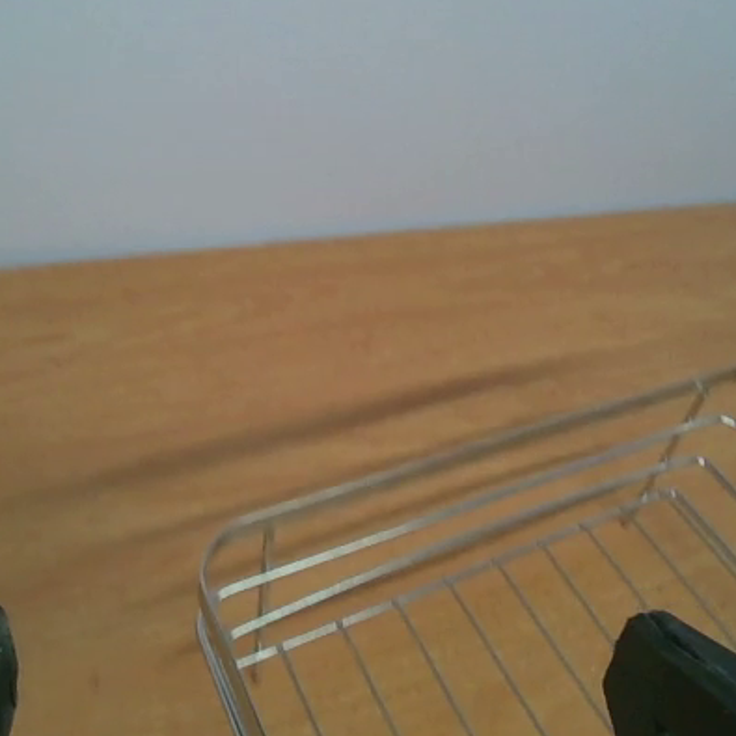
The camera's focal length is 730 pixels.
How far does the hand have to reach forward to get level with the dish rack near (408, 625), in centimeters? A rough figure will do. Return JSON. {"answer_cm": 20}
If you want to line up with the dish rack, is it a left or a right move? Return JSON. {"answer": "right"}
